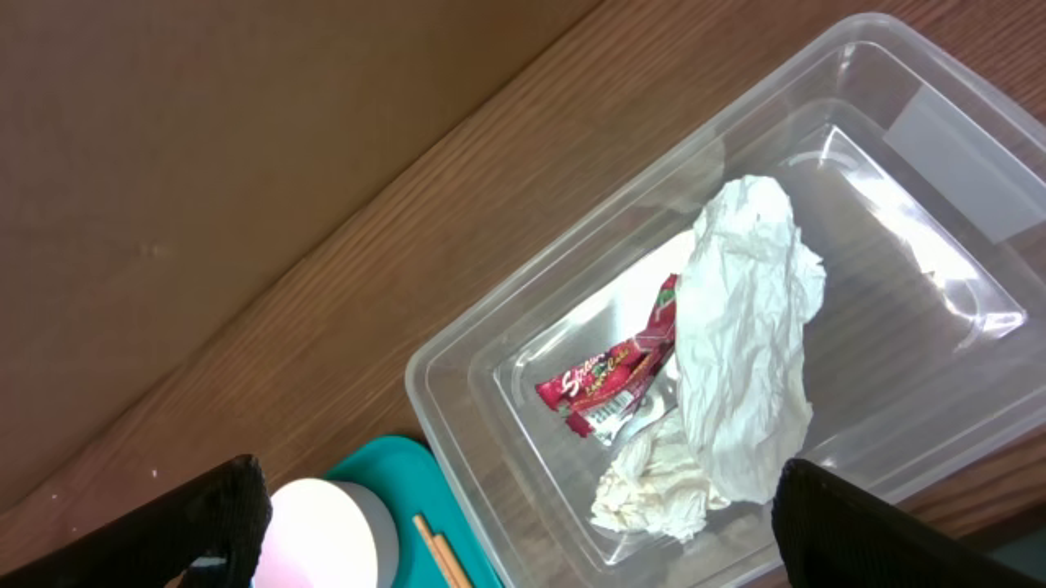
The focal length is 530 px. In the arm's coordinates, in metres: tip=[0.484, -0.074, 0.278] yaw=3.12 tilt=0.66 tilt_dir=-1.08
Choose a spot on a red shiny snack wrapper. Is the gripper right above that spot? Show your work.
Red shiny snack wrapper: pixel (594, 392)
Where the gripper would land: (670, 397)
Gap right in the image ≈ -0.042 m
Gap up in the image ≈ 0.004 m
Image right, in the arm's axes = (cos(yaw), sin(yaw)) = (cos(3.12), sin(3.12)) = (-1.000, 0.022)
Image up, in the arm's axes = (-sin(yaw), cos(yaw)) = (-0.022, -1.000)
Move = gap right × image right + gap up × image up = -0.042 × (-1.000, 0.022) + 0.004 × (-0.022, -1.000) = (0.042, -0.005) m
Goal = tip + move = (0.484, -0.074) + (0.042, -0.005) = (0.526, -0.079) m
Length of the move = √(0.042² + (-0.005)²) = 0.042 m
Lined up (within 0.02 m)? 0.042 ≥ 0.02, so no
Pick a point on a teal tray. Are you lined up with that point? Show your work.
Teal tray: pixel (394, 467)
Where the gripper would land: (670, 397)
Gap right in the image ≈ -0.218 m
Gap up in the image ≈ -0.062 m
Image right, in the arm's axes = (cos(yaw), sin(yaw)) = (cos(3.12), sin(3.12)) = (-1.000, 0.022)
Image up, in the arm's axes = (-sin(yaw), cos(yaw)) = (-0.022, -1.000)
Move = gap right × image right + gap up × image up = -0.218 × (-1.000, 0.022) + (-0.062) × (-0.022, -1.000) = (0.219, 0.057) m
Goal = tip + move = (0.484, -0.074) + (0.219, 0.057) = (0.703, -0.017) m
Length of the move = √(0.219² + 0.057²) = 0.226 m
Lined up (within 0.02 m)? 0.226 ≥ 0.02, so no
